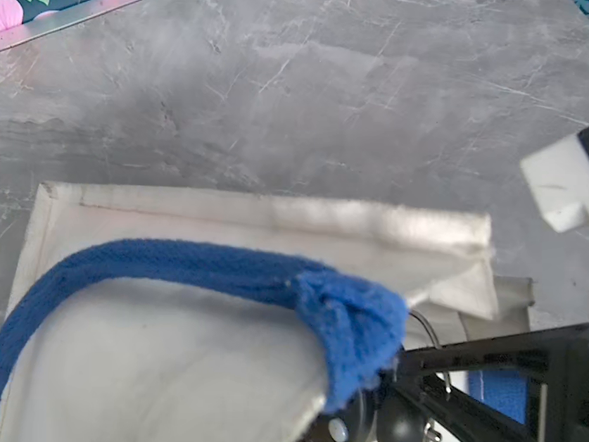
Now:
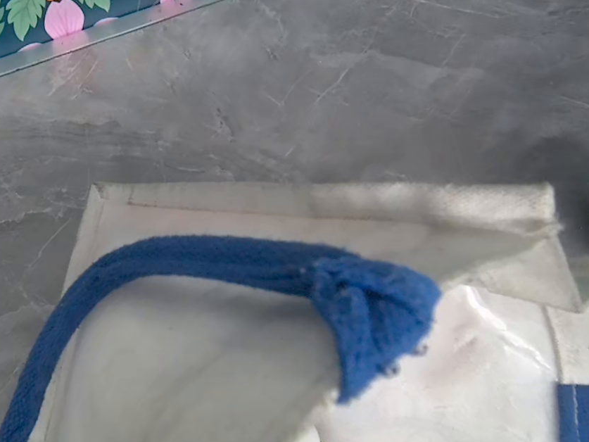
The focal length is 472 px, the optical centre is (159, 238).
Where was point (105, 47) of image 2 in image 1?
[45, 42]
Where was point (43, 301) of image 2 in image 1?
out of view
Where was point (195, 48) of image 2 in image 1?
[137, 41]
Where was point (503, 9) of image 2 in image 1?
out of view
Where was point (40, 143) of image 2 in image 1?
out of view
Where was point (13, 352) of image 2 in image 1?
out of view
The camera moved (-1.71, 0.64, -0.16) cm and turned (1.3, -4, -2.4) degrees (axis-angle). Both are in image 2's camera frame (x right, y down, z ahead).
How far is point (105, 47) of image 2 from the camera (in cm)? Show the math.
Same point in image 1: (45, 42)
Lens distortion: small, but non-square pixels can throw off triangulation
Depth by eye ~ 48.4 cm
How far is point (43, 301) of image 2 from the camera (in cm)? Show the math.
Same point in image 1: out of view, so can't triangulate
Depth by eye ~ 39.0 cm
